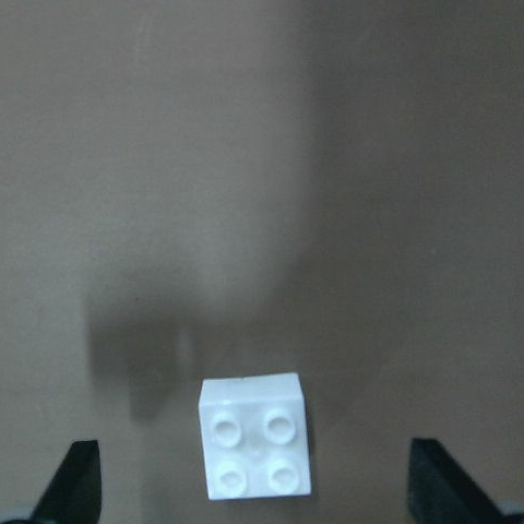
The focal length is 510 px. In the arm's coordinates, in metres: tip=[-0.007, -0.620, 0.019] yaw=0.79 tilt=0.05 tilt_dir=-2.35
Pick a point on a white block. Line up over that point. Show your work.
White block: pixel (252, 415)
Going straight down, the gripper lands at: (257, 445)
Gap right in the image ≈ -0.001 m
Gap up in the image ≈ 0.010 m
Image right, in the arm's axes = (cos(yaw), sin(yaw)) = (cos(0.79), sin(0.79)) = (0.704, 0.710)
Image up, in the arm's axes = (-sin(yaw), cos(yaw)) = (-0.710, 0.704)
Move = gap right × image right + gap up × image up = -0.001 × (0.704, 0.710) + 0.010 × (-0.710, 0.704) = (-0.008, 0.006) m
New position = tip + move = (-0.007, -0.620) + (-0.008, 0.006) = (-0.015, -0.614) m
Distance to move = √((-0.008)² + 0.006²) = 0.010 m
Lined up already (within 0.02 m)? 0.010 < 0.02, so yes
